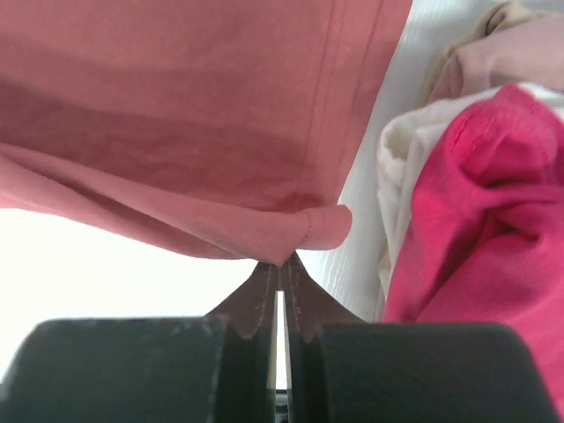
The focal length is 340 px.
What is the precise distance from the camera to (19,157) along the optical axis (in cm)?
16.3

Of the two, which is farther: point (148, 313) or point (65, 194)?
point (148, 313)

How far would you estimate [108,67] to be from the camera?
0.168m

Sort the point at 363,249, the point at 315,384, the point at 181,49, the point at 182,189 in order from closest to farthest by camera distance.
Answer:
the point at 315,384, the point at 181,49, the point at 182,189, the point at 363,249

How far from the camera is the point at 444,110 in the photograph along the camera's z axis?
13.2cm

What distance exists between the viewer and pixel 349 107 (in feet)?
0.598

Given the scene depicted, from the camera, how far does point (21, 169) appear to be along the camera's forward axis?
0.528ft

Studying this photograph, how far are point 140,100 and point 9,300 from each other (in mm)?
183

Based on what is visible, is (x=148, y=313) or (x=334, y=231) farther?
(x=148, y=313)

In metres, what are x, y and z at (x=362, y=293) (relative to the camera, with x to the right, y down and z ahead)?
(0.061, 0.061, 0.260)

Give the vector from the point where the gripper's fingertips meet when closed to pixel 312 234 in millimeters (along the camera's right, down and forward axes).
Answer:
(14, -9, 0)

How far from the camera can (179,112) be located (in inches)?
7.14

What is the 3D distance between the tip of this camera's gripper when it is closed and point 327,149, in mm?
74

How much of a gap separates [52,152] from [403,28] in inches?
7.55

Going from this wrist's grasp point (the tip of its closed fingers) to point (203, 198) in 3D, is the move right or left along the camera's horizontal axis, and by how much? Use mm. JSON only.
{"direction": "left", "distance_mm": 44}

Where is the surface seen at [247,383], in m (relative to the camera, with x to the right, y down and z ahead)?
(-0.006, 0.026, 0.052)

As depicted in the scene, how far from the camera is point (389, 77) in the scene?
6.95 inches

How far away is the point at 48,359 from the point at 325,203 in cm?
18.4

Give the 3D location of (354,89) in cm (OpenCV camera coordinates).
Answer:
(3.8, -6.5, 17.7)

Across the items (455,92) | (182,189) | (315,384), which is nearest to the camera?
(315,384)

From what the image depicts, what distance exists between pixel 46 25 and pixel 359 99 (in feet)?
0.508

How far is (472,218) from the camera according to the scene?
0.117 metres

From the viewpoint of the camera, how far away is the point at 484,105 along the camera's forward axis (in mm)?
108

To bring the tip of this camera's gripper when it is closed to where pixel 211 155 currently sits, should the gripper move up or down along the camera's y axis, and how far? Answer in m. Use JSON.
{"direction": "up", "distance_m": 0.050}

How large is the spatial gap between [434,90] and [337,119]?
0.050 metres

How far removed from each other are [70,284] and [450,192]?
0.245 metres

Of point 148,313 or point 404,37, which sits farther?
point 148,313
